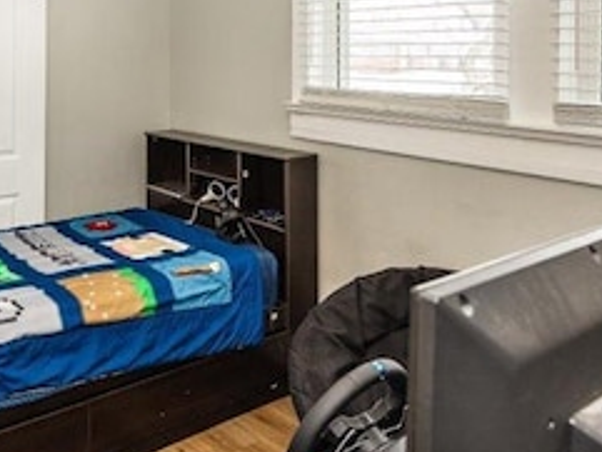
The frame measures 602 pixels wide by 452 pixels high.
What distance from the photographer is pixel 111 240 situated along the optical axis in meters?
2.98

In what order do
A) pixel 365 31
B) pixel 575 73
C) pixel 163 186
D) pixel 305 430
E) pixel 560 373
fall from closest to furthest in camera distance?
pixel 560 373 → pixel 305 430 → pixel 575 73 → pixel 365 31 → pixel 163 186

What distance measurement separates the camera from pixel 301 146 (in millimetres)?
3247

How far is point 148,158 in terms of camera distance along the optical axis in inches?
152

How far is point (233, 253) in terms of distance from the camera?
2889 mm

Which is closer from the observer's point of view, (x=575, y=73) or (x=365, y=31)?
(x=575, y=73)

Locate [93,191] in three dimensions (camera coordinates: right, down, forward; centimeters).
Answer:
(-110, -17, 365)

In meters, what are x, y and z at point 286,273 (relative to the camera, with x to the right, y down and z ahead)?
(-0.09, 0.19, 3.15)

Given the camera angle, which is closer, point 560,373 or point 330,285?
point 560,373

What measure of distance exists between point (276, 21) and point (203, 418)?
174 cm

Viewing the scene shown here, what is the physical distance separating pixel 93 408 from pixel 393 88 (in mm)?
1665

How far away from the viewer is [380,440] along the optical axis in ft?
4.30

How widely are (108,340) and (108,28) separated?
187 centimetres

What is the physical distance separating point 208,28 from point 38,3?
0.90m

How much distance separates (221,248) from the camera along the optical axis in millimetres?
2940

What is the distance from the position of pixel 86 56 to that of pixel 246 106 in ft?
2.88

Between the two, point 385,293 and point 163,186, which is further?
point 163,186

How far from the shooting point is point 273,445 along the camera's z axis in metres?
2.79

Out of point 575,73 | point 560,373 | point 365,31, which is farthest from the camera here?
point 365,31

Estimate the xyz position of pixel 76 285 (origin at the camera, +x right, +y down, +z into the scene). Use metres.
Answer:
(-0.77, 0.21, 2.40)

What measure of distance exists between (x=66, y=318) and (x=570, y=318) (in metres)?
1.97

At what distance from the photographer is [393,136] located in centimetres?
291

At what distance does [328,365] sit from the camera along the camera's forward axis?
253cm
